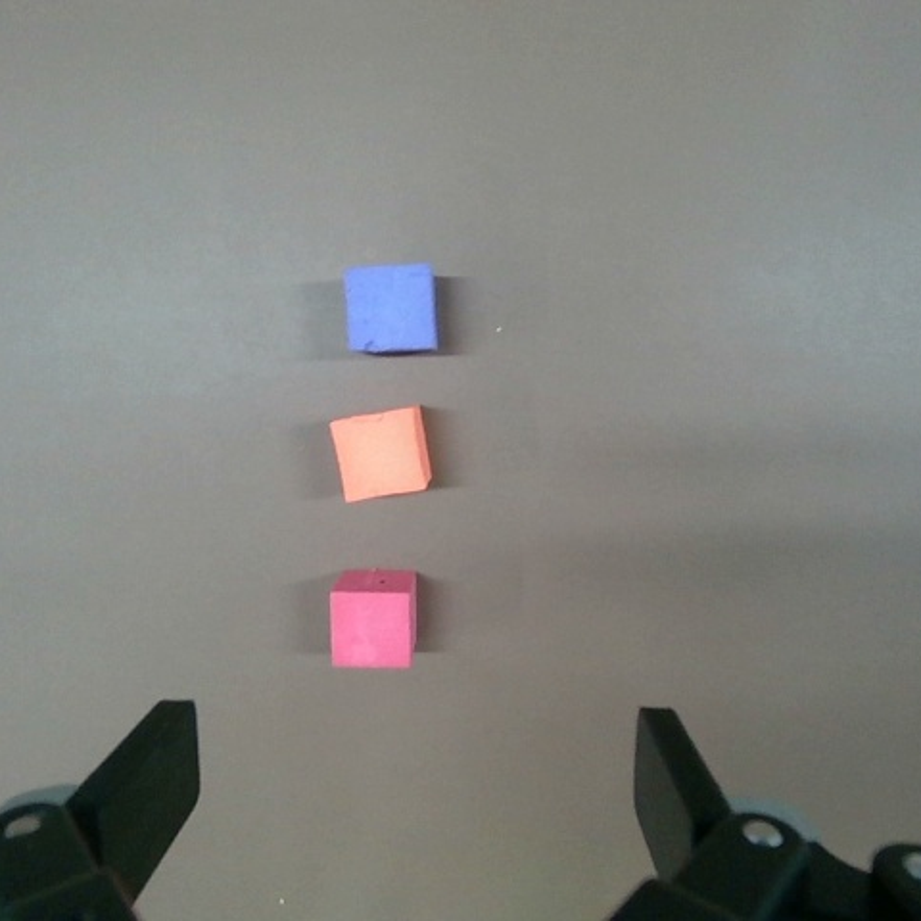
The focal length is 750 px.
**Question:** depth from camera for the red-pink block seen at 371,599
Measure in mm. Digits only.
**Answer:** 555

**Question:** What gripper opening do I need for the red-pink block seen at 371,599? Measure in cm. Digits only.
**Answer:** 6.3

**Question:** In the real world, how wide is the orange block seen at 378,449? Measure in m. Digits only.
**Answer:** 0.064

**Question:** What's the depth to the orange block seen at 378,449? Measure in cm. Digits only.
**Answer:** 54.2

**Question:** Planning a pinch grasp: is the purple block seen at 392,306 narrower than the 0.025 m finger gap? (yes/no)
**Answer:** No

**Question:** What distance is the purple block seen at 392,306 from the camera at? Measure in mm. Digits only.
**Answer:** 527

